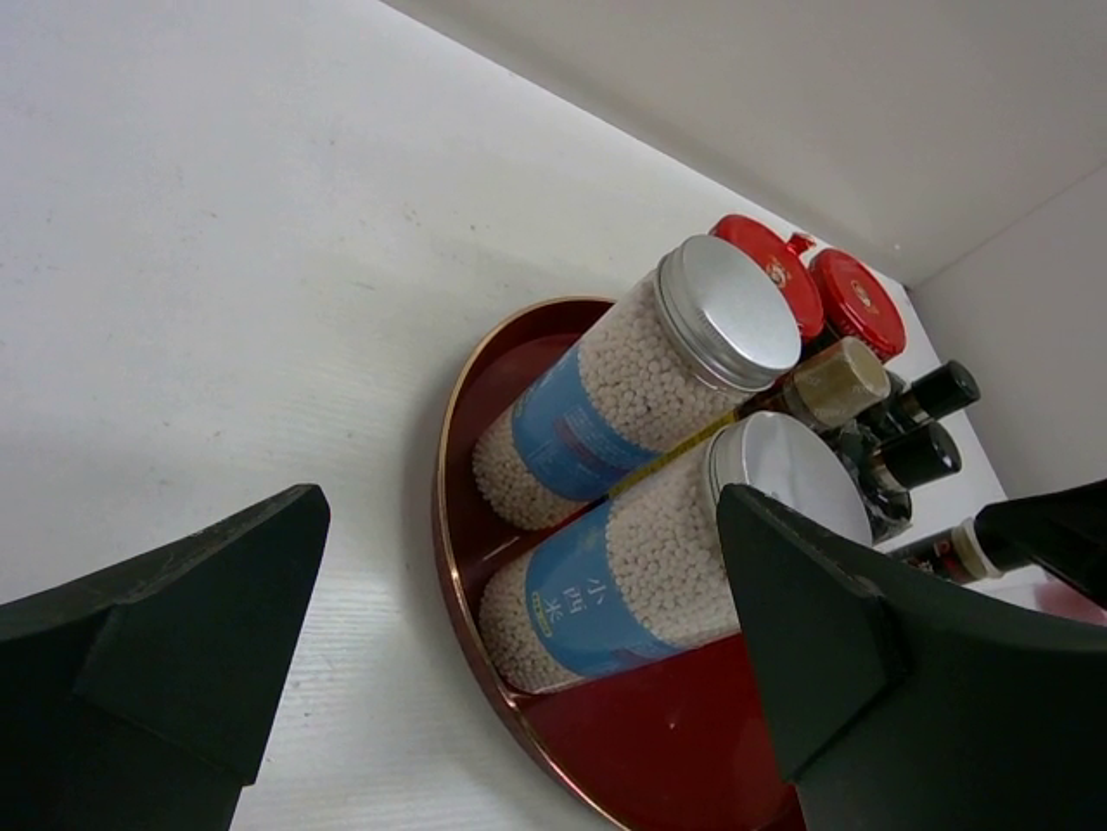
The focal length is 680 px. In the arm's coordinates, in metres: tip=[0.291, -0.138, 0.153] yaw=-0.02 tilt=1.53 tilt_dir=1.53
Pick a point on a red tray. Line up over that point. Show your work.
Red tray: at (663, 745)
Where the gripper would land: (311, 666)
Gap right in the picture: about 0.164 m
Gap up in the picture: about -0.009 m
Picture right, in the arm's axes = (cos(yaw), sin(yaw)) = (cos(-0.02), sin(-0.02)) = (1.000, -0.020)
Picture up, in the arm's axes = (-sin(yaw), cos(yaw)) = (0.020, 1.000)
Move = gap right * picture right + gap up * picture up = 0.164 * (1.000, -0.020) + (-0.009) * (0.020, 1.000) = (0.164, -0.012) m
New position = tip + move = (0.291, -0.138) + (0.164, -0.012) = (0.455, -0.150) m
Distance to move = sqrt(0.164^2 + (-0.012)^2) = 0.164 m
Lined up before the move (within 0.02 m)? 0.164 >= 0.02, so no
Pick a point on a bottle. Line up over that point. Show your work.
Bottle: at (943, 390)
Where the gripper would land: (311, 666)
Gap right in the picture: about 0.249 m
Gap up in the picture: about 0.144 m
Picture right, in the arm's axes = (cos(yaw), sin(yaw)) = (cos(-0.02), sin(-0.02)) = (1.000, -0.020)
Picture up, in the arm's axes = (-sin(yaw), cos(yaw)) = (0.020, 1.000)
Move = gap right * picture right + gap up * picture up = 0.249 * (1.000, -0.020) + 0.144 * (0.020, 1.000) = (0.252, 0.139) m
New position = tip + move = (0.291, -0.138) + (0.252, 0.139) = (0.543, 0.001) m
Distance to move = sqrt(0.252^2 + 0.139^2) = 0.288 m
Lined up before the move (within 0.02 m)? 0.288 >= 0.02, so no
